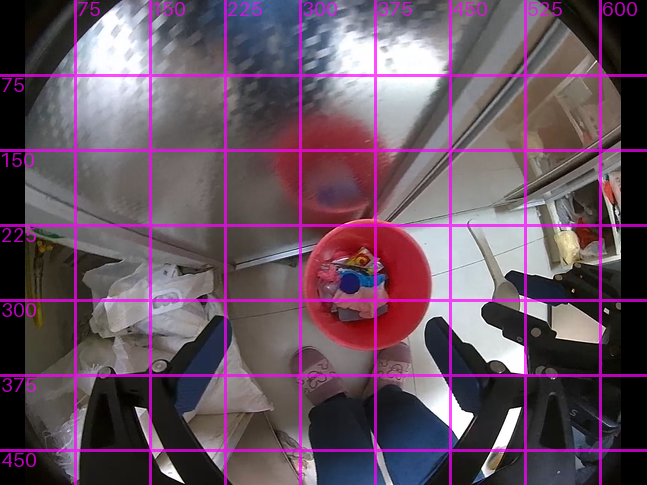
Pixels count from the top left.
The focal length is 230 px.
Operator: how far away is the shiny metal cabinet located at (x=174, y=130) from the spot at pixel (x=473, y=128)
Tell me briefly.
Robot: ~24.7 cm
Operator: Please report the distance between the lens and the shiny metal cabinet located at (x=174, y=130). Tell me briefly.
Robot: Approximately 9.9 cm.
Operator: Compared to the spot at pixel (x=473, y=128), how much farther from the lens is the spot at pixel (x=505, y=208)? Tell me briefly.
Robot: Depth difference is 47.3 cm.
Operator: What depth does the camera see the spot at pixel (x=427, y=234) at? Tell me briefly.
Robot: Looks like 62.0 cm.
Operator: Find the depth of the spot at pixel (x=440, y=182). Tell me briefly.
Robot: Roughly 30.0 cm from the viewpoint.
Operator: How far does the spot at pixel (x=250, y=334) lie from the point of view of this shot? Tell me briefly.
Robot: The spot at pixel (x=250, y=334) sits about 55.3 cm away.
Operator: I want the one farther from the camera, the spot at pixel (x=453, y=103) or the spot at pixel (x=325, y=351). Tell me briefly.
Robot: The spot at pixel (x=325, y=351), by depth.
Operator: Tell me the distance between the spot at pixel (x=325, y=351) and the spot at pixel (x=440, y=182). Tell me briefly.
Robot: They're about 47.9 cm apart.
